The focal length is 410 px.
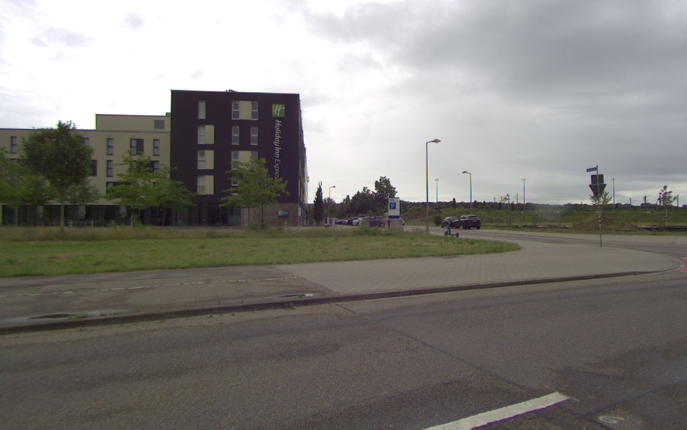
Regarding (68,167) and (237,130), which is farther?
(237,130)

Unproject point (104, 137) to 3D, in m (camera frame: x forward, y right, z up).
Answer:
(59.41, -34.33, 10.66)

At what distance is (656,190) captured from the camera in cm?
5758

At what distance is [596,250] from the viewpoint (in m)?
14.0

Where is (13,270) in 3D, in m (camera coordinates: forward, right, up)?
(8.60, -6.82, -1.11)

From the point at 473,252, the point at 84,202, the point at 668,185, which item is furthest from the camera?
the point at 668,185

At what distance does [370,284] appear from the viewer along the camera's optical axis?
7.38 metres

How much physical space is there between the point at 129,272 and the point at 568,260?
1092cm

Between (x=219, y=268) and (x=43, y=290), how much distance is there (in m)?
3.30

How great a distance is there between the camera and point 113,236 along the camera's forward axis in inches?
874

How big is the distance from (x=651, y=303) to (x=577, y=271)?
3.39m

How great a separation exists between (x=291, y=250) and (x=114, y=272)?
20.6 feet

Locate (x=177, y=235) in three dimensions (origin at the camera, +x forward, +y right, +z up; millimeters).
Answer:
(23410, -9406, -1114)

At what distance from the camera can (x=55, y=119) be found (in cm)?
2081

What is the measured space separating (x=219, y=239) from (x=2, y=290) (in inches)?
522

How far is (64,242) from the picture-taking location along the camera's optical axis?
18.4 metres

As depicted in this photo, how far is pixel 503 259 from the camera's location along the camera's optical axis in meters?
10.9

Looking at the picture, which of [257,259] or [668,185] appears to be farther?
[668,185]

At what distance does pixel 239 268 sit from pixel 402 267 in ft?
12.3

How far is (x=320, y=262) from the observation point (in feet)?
33.9

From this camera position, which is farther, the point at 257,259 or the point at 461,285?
the point at 257,259

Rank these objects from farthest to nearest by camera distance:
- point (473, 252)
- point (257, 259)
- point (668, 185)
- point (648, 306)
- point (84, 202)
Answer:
1. point (668, 185)
2. point (84, 202)
3. point (473, 252)
4. point (257, 259)
5. point (648, 306)

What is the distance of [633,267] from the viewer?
1033 centimetres
